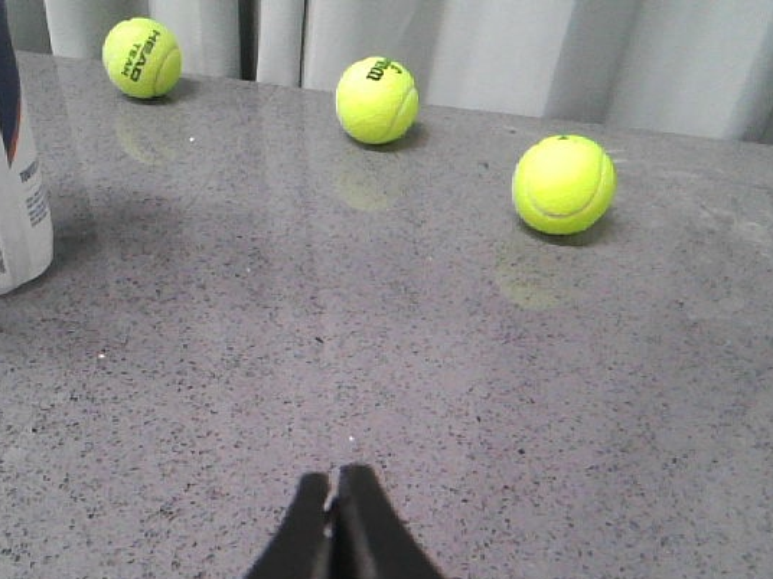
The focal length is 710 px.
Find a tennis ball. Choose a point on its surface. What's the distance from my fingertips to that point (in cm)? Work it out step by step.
Where the fingertips would meet: pixel (353, 523), depth ≈ 11.7 cm
Tennis ball: pixel (563, 176), depth ≈ 46.7 cm
Ahead = object depth - fingertip depth = 46.7 - 11.7 = 35.0 cm
Right of the fingertips ≈ 14.6 cm
Down from the fingertips ≈ -13.2 cm
Distance = √(ahead² + right² + down²) = √(35.0² + 14.6² + (-13.2)²) = 40.2 cm
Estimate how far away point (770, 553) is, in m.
0.308
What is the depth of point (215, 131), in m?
0.602
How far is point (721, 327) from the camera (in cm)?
42.9
